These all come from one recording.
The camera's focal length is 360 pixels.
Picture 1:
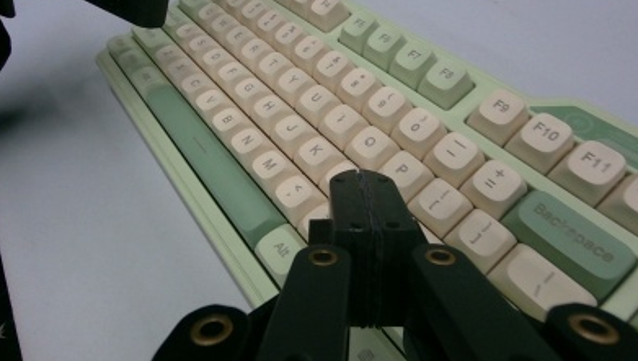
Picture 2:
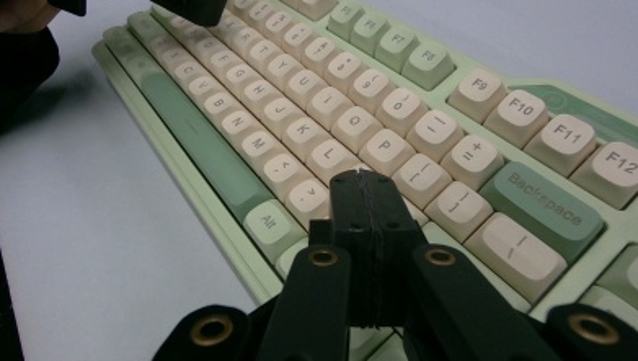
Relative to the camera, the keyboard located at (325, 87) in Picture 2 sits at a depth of 17.1 centimeters.
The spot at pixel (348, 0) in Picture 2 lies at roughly 19.1 centimeters from the camera.
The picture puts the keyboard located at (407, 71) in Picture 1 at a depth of 16.2 centimeters.
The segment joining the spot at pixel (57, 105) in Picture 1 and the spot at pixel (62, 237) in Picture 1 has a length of 11.7 centimeters.
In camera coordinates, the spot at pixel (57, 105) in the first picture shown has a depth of 25.5 centimeters.
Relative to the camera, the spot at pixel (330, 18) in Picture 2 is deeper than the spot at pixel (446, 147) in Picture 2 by 5.4 centimeters.
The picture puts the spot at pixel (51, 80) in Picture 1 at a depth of 27.4 centimeters.
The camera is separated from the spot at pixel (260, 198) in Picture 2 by 14.7 centimeters.
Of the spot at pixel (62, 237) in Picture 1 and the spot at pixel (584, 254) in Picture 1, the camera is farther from the spot at pixel (62, 237) in Picture 1.
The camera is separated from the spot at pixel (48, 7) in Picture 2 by 20.9 centimeters.
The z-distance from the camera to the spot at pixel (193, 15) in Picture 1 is 23.4 centimeters.
